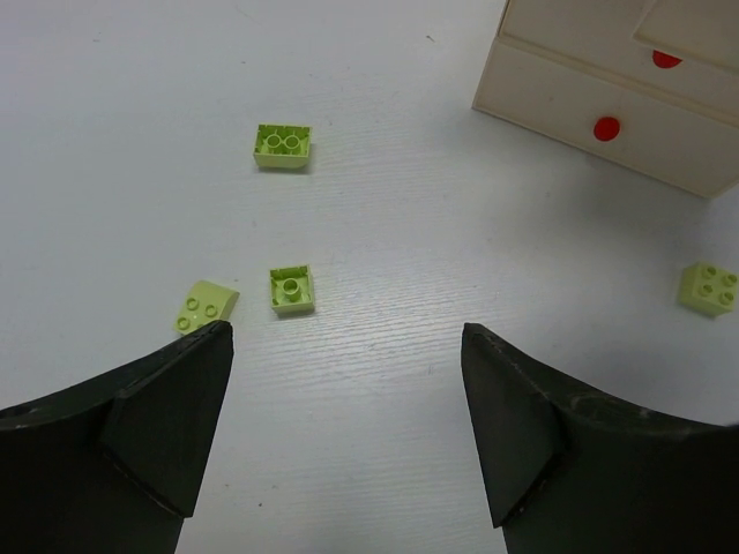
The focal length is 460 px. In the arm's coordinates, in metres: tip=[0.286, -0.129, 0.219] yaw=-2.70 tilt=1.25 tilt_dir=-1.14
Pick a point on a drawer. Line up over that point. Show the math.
Drawer: pixel (681, 147)
Going straight down, the gripper lands at: (346, 400)
Error right in the image ≈ 0.264 m
Error up in the image ≈ 0.189 m
Image right, in the arm's axes = (cos(yaw), sin(yaw)) = (cos(-2.70), sin(-2.70)) = (-0.904, -0.427)
Image up, in the arm's axes = (-sin(yaw), cos(yaw)) = (0.427, -0.904)
Move = error right × image right + error up × image up = 0.264 × (-0.904, -0.427) + 0.189 × (0.427, -0.904) = (-0.158, -0.284) m
Target = tip + move = (0.286, -0.129) + (-0.158, -0.284) = (0.128, -0.413) m
Length of the move = √((-0.158)² + (-0.284)²) = 0.325 m
Lined up to begin with (within 0.02 m)? 0.325 ≥ 0.02, so no
